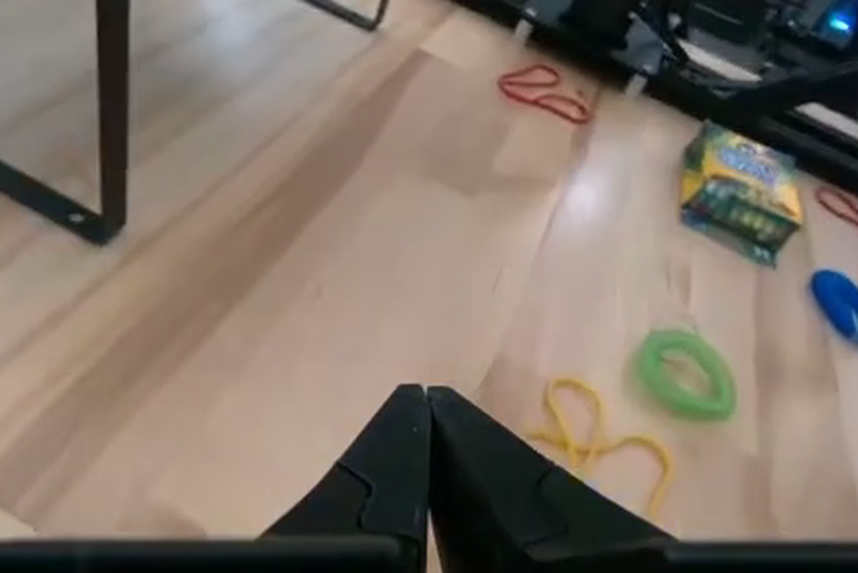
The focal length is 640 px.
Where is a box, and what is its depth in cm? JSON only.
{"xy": [738, 195], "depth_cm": 42.0}
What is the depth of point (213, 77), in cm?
38.4
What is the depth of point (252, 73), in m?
0.399
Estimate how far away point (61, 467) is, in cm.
20.9
